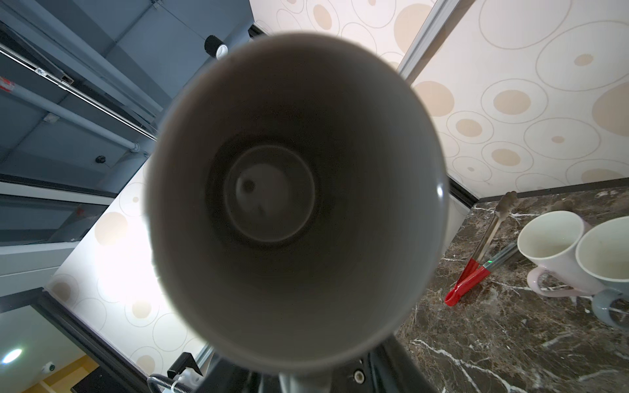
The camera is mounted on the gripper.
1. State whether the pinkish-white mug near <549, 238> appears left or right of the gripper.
right
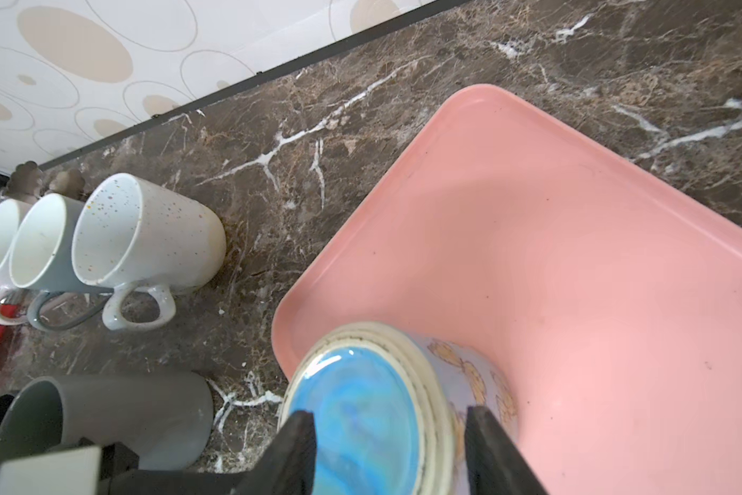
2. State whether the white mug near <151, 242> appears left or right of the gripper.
left
